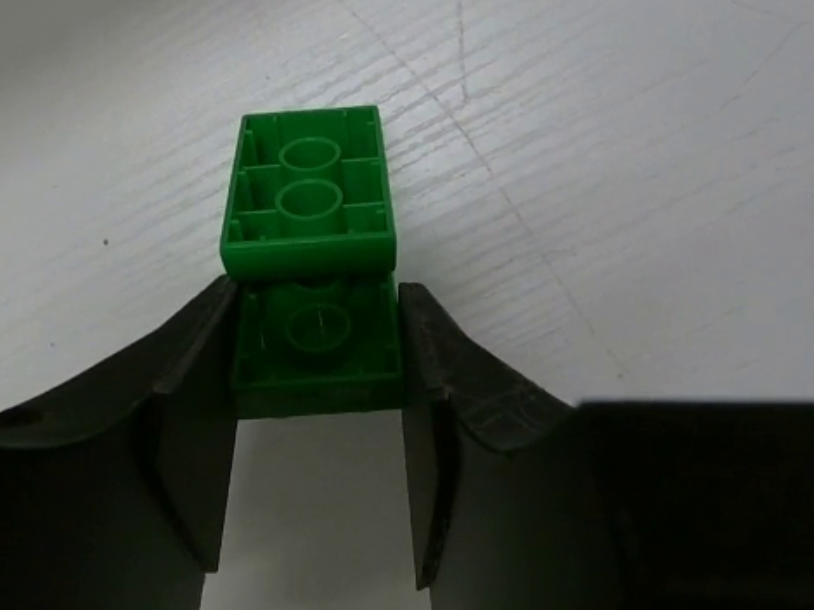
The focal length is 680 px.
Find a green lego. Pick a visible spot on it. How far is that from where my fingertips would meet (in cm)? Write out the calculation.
Where the fingertips would meet: at (322, 296), depth ~ 14.9 cm
Green lego: at (309, 208), depth ~ 13.4 cm
Ahead = object depth - fingertip depth = 13.4 - 14.9 = -1.5 cm
Right of the fingertips ~ -0.2 cm
Down from the fingertips ~ -1.9 cm
Total distance = sqrt(ahead**2 + right**2 + down**2) = sqrt((-1.5)**2 + (-0.2)**2 + (-1.9)**2) = 2.4 cm
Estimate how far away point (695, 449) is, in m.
0.03
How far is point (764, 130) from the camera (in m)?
0.17
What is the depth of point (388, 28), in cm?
17.3
